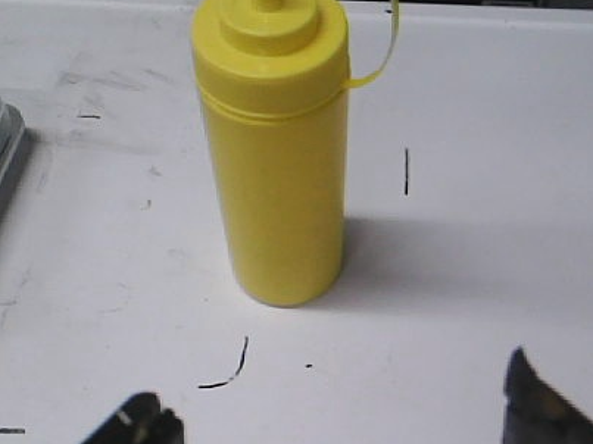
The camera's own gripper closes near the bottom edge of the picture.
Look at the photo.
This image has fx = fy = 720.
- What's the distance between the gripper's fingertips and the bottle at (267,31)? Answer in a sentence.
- The gap between the jaw tips and the bottle at (267,31) is about 0.179 m.
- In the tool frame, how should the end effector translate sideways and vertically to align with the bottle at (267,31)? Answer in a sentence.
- In the gripper's frame, pointing the fingers straight at the bottle at (267,31) calls for a shift of 0.025 m left and 0.050 m up.
